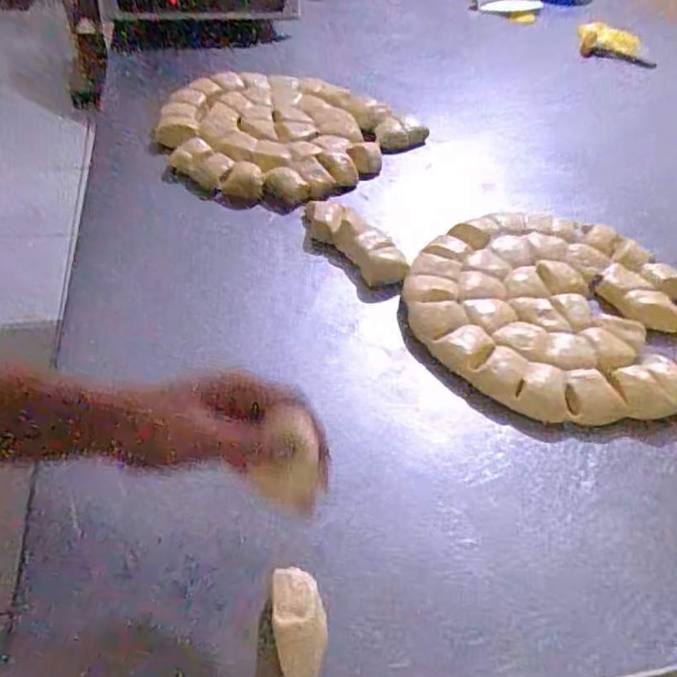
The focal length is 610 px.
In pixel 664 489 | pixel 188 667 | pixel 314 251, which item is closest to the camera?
pixel 188 667

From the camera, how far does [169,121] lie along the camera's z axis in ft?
2.659

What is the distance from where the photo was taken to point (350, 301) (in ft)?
2.011

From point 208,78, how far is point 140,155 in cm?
20.2

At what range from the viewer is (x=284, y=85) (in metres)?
0.875

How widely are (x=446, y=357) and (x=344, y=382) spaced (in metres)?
0.096

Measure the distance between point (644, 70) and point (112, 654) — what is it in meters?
1.125

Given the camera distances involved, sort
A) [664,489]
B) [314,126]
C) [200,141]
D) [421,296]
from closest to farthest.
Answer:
[664,489] → [421,296] → [200,141] → [314,126]

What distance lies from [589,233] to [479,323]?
0.724 ft

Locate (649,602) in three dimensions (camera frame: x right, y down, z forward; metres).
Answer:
(0.219, 0.186, 0.427)

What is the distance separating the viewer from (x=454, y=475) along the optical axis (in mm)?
486

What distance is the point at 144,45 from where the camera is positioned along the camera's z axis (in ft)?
3.232

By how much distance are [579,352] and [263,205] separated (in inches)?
15.15

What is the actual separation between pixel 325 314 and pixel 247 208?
185 millimetres

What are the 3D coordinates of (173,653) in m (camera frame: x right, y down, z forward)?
(-0.100, 0.190, 0.366)

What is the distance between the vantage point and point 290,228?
2.257ft

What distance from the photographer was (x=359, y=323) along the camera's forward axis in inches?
23.25

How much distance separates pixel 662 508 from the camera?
0.482 metres

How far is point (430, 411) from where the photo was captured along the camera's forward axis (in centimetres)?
52.3

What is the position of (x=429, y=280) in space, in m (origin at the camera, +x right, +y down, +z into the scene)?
(0.092, -0.058, 0.609)

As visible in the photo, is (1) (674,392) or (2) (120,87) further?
(2) (120,87)

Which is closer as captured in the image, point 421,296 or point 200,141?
point 421,296

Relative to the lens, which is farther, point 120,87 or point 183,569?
point 120,87
